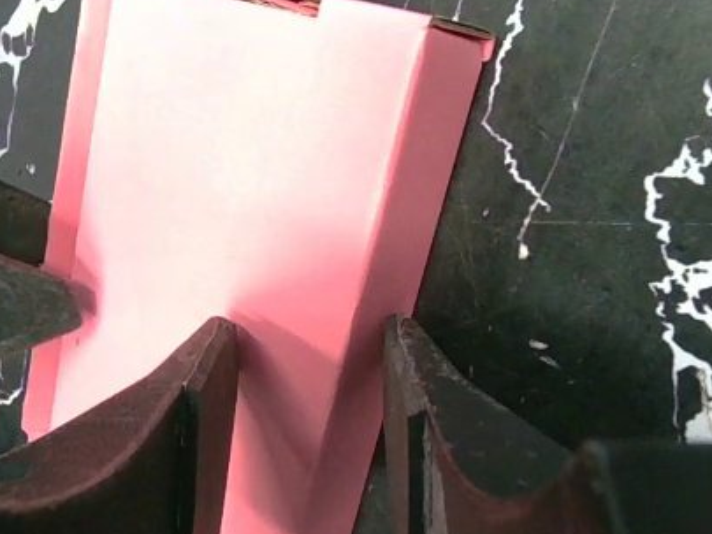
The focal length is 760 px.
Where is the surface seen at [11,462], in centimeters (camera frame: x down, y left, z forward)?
(2.0, 3.5, 7.8)

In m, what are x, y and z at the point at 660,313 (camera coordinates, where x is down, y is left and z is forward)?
(0.008, -0.052, 0.131)

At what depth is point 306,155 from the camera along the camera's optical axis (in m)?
0.14

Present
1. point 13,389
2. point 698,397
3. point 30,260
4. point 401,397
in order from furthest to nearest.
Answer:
point 13,389 > point 30,260 > point 698,397 > point 401,397

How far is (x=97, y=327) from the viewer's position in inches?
6.97

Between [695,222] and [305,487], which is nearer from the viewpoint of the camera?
[695,222]

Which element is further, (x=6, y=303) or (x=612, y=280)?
(x=6, y=303)

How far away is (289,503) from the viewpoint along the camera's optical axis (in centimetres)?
14.9

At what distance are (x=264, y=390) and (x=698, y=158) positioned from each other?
88 millimetres

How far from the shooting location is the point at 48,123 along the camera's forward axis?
21.8 centimetres

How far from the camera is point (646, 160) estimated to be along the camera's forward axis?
0.13m

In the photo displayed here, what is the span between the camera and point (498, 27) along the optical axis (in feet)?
0.46

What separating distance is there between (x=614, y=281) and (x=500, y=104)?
0.04 meters

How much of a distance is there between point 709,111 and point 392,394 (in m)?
0.07

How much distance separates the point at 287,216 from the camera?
0.14 m

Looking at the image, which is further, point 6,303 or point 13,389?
point 13,389

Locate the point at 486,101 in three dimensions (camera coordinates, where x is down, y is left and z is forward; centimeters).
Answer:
(-3.2, -2.5, 14.4)

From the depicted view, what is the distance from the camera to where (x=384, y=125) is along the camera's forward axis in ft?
0.41

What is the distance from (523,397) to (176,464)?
0.08 meters

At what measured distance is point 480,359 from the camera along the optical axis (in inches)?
5.93

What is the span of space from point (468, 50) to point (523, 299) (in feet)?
0.15

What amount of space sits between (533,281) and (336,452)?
5.0 cm

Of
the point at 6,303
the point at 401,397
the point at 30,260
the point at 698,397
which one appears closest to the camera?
the point at 401,397
